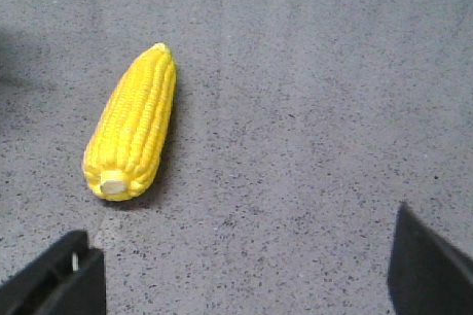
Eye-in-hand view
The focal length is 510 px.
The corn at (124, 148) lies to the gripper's left.
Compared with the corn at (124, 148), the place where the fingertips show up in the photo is lower.
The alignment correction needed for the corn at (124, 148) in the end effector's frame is 3.0 in left and 2.3 in down.
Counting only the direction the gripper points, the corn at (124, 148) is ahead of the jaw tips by 8.0 in.
